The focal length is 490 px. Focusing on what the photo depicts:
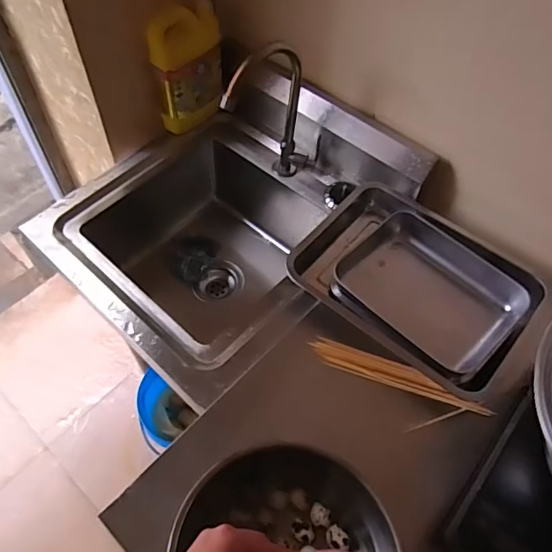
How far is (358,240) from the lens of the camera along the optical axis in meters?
0.859

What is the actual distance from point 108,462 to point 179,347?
894 mm

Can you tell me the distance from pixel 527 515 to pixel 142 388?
37.81 inches

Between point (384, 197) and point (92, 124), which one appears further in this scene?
point (92, 124)

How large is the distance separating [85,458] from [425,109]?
4.399 ft

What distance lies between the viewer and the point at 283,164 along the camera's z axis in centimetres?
97.1

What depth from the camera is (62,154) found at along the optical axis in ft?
4.077

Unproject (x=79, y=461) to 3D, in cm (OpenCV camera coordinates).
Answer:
(-61.0, 57.7, 147.3)

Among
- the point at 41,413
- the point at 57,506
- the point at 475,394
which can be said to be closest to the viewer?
the point at 475,394

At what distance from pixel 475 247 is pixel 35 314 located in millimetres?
1502

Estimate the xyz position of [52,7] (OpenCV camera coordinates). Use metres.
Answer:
(-0.359, -0.431, 0.785)

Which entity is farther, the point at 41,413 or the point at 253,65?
the point at 41,413

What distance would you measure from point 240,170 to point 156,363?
1.783ft

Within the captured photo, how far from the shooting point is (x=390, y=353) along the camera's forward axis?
0.742 metres

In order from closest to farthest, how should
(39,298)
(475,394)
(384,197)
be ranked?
(475,394)
(384,197)
(39,298)

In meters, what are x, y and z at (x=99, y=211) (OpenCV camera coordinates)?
(-0.340, -0.125, 0.933)

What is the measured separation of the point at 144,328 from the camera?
0.777 m

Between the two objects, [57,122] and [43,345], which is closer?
[57,122]

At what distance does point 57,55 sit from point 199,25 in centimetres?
26.9

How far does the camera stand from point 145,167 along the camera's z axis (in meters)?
0.985

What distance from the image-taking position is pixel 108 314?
0.793 metres

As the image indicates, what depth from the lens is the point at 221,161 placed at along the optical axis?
111.4 cm

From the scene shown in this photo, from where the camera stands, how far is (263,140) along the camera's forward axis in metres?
1.073
